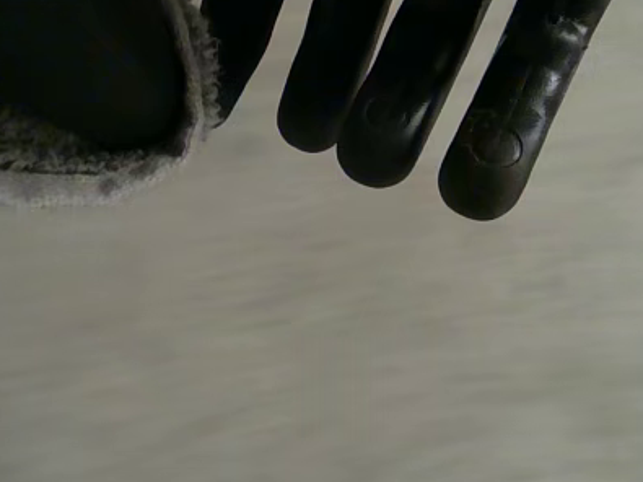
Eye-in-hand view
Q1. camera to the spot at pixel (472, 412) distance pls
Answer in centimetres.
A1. Roughly 51.6 cm.

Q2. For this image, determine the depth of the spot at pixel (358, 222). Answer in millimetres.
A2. Roughly 513 mm.

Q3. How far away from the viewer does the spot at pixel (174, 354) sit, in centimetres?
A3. Roughly 47.6 cm.

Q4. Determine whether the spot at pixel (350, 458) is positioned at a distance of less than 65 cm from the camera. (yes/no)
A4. Yes.

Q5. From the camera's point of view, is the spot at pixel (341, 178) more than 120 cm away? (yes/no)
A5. No.

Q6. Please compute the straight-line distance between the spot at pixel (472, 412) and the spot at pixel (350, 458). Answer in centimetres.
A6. Roughly 10.3 cm.

